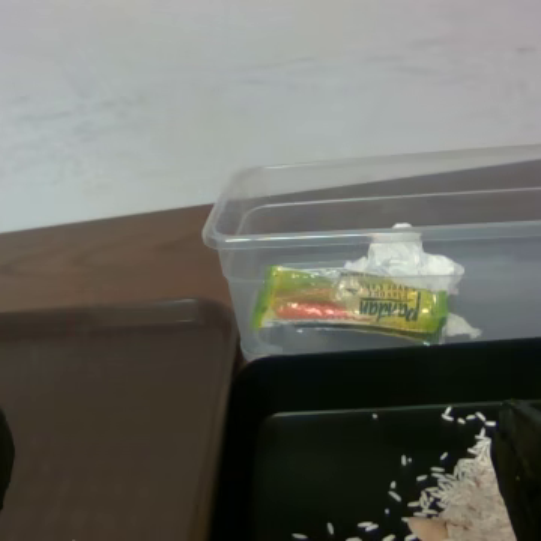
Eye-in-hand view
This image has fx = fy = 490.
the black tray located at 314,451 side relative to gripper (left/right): Right.
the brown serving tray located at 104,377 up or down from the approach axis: Down.
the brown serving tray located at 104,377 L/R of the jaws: Left.
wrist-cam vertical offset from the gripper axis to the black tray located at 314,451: 5.7 inches down.
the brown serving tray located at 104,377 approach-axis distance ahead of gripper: 9.2 inches.
